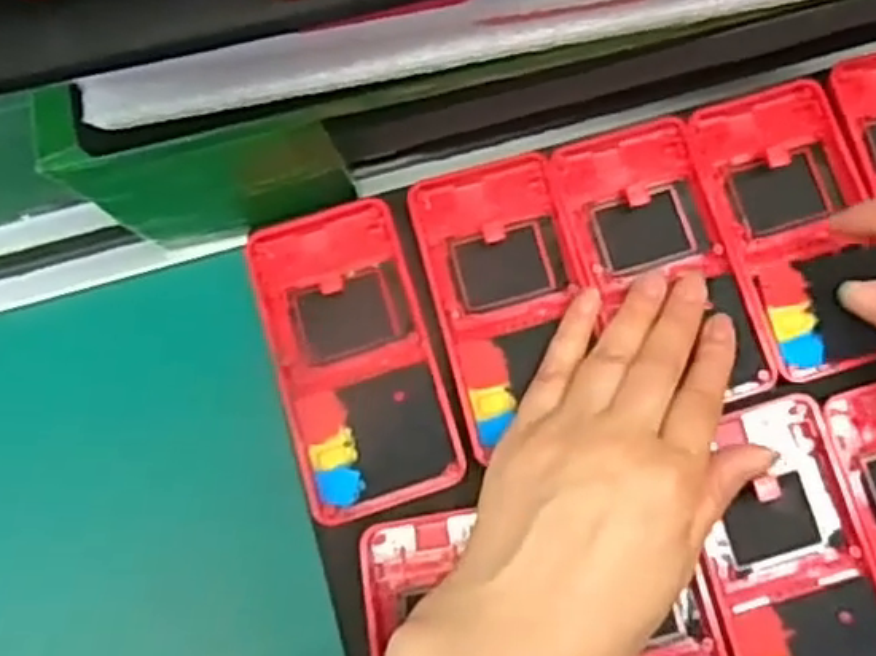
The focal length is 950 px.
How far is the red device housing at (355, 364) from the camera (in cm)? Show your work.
Edges: (310, 215), (390, 511)
True size ≈ 12.4 cm
Size in pixels = √((390 − 310)² + (511 − 215)²) = 307 px
Depth = focal length × true size / size in pixels = 950 × 12.4 / 307 = 38.4 cm
